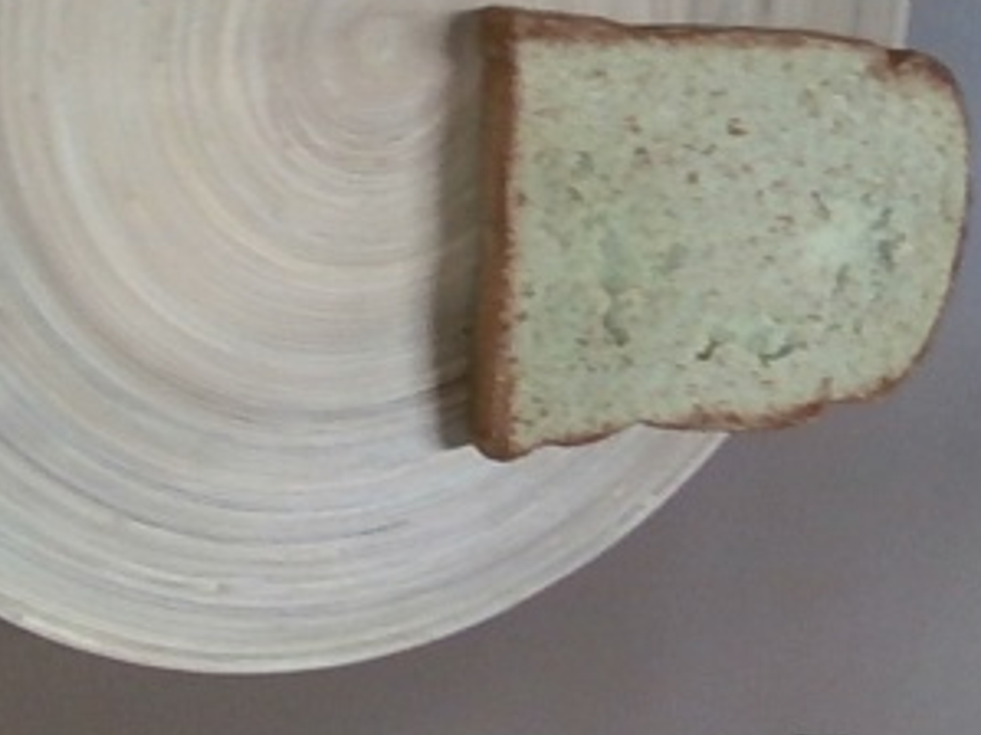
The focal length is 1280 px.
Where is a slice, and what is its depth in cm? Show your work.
Pixel: (726, 277)
Edge pixels: (715, 432), (729, 32)
Size in the image = √((729 - 715)² + (432 - 32)²) = 400 px
Actual size ≈ 10.8 cm
Distance = focal length × actual size / size in the image = 1280 × 10.8 / 400 = 34.6 cm
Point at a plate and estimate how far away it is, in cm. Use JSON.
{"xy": [100, 139], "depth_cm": 27.4}
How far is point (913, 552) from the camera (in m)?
0.533
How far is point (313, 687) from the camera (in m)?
0.380
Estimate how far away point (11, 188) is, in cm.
26.3
